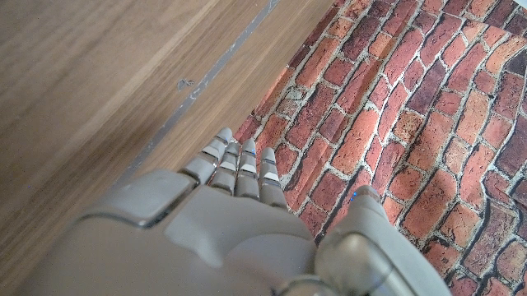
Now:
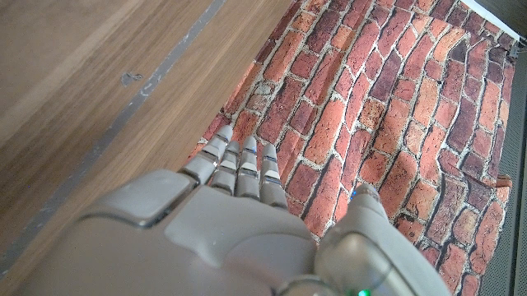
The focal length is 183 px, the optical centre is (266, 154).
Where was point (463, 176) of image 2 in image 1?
[513, 204]
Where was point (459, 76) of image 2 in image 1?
[516, 91]
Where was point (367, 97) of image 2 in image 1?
[404, 108]
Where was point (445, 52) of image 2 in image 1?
[500, 63]
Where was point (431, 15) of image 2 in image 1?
[485, 21]
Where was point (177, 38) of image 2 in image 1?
[225, 47]
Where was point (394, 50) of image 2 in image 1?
[439, 59]
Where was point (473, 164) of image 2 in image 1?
[526, 192]
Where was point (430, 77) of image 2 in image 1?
[479, 90]
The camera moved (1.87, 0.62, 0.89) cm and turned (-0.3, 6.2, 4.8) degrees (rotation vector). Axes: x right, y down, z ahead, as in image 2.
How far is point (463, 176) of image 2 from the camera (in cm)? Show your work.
In image 1: (513, 204)
Lens distortion: small
With the camera's turn undone = (513, 204) rotated by (0.3, -6.2, -4.8) degrees = (467, 179)
Disparity in x = 467 - 463 = 4 px, too small to triangulate
Depth by eye ≈ 53.0 cm
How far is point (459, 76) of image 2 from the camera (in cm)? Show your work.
In image 1: (516, 91)
Lens distortion: small, but non-square pixels can throw off triangulation
Depth by eye ≈ 64.0 cm
